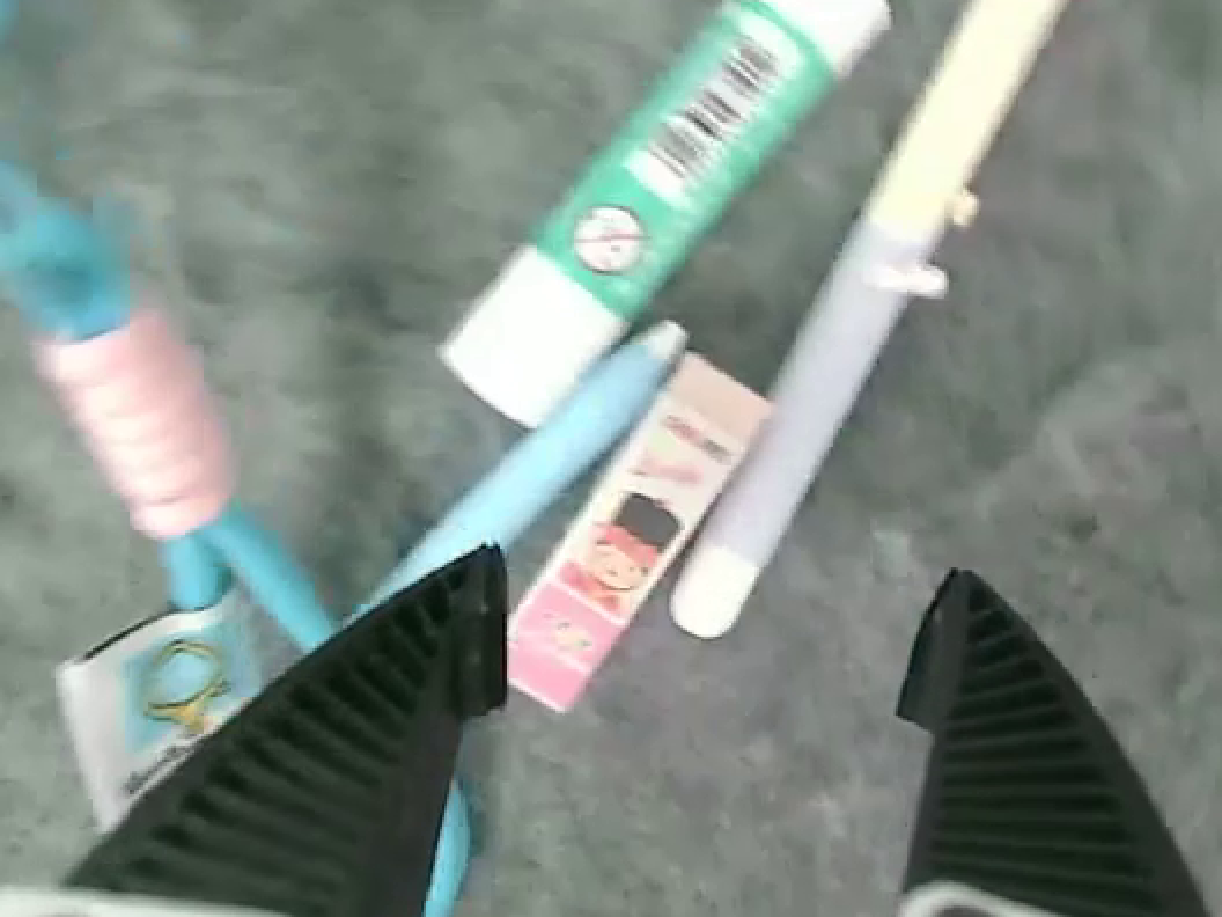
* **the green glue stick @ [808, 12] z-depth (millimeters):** 155
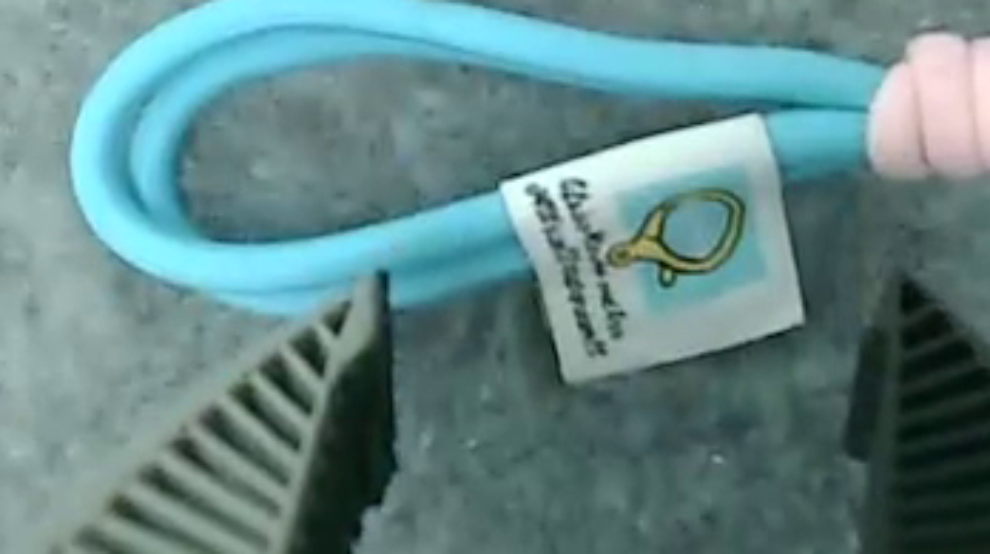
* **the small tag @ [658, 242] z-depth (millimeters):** 144
